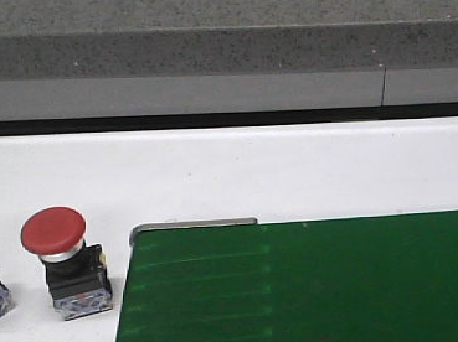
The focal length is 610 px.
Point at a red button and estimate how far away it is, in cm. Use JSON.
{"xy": [53, 229], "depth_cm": 37.4}
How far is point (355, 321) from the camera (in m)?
0.333
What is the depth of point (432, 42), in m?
0.493
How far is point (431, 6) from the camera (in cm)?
49.3
